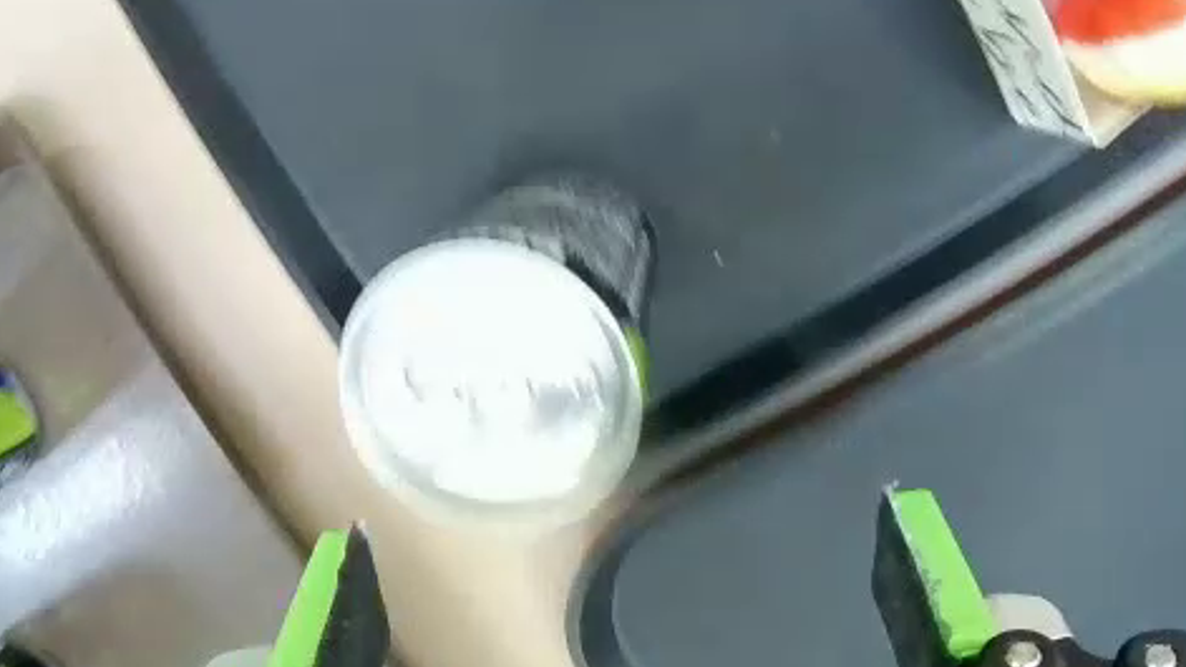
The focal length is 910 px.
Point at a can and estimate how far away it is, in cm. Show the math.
Location: (492, 348)
Endpoints: (346, 333), (643, 353)
Size in the image = √((643 - 346)² + (353 - 333)²) = 298 px
Physical size ≈ 5.0 cm
Distance = focal length · physical size / size in the image = 910 · 5.0 / 298 = 15.3 cm
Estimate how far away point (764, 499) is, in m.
0.283
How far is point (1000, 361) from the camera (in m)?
0.264
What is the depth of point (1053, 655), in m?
0.091
